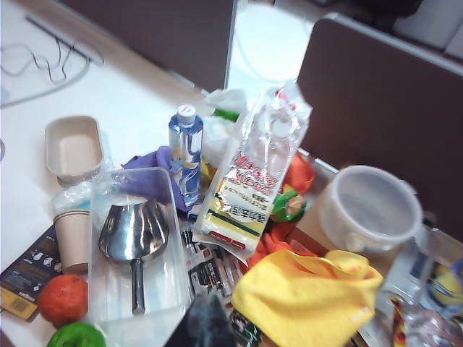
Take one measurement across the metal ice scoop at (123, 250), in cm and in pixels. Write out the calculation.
Actual size: about 9.8 cm
Endpoints: (98, 242), (149, 258)
Size in the image = sqrt((149 - 98)^2 + (258 - 242)^2) = 53 px
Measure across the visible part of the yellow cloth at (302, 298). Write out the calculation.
Actual size: about 22.1 cm
Endpoints: (232, 298), (374, 298)
Size in the image = 374 - 232 = 142 px
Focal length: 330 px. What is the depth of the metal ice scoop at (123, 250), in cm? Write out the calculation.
Depth = focal length * actual size / size in the image = 330 * 9.8 / 53 = 61.0 cm
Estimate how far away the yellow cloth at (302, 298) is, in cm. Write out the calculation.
Depth = focal length * actual size / size in the image = 330 * 22.1 / 142 = 51.4 cm
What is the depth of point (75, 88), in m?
0.94
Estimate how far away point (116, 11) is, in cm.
102.5
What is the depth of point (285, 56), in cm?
119.4
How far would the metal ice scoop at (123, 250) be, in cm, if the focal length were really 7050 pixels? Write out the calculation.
Depth = focal length * actual size / size in the image = 7050 * 9.8 / 53 = 1303.6 cm
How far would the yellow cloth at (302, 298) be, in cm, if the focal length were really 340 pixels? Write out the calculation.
Depth = focal length * actual size / size in the image = 340 * 22.1 / 142 = 52.9 cm
